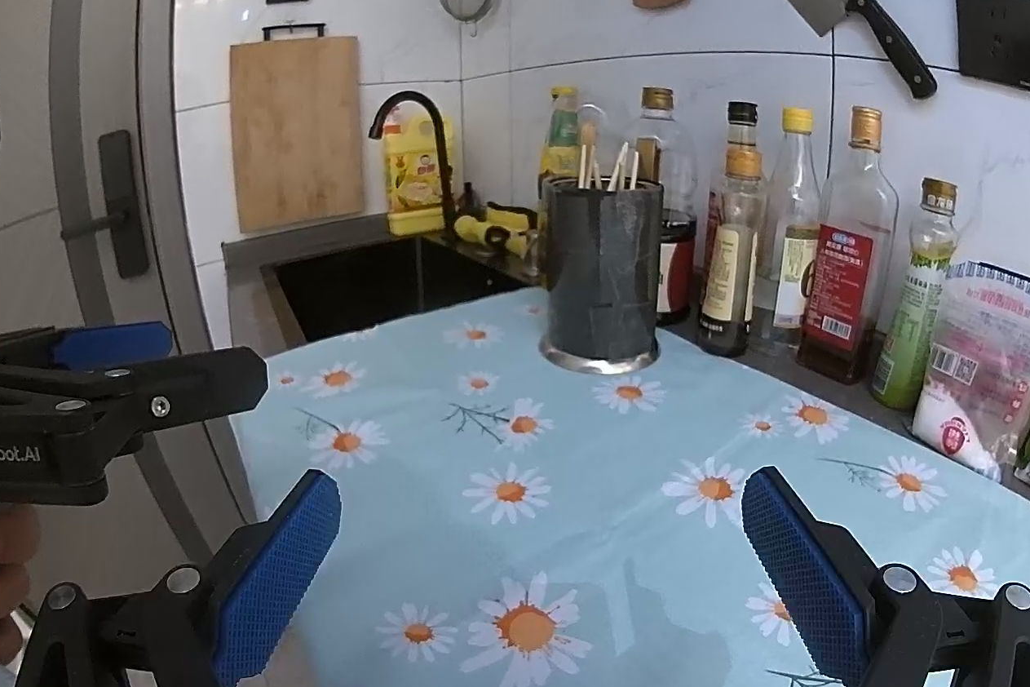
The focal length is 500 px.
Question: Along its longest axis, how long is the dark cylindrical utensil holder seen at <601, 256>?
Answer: 16.1 centimetres.

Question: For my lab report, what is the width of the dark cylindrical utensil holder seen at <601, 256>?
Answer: 9.9 centimetres.

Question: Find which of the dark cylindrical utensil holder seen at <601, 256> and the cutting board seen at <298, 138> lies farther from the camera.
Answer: The cutting board.

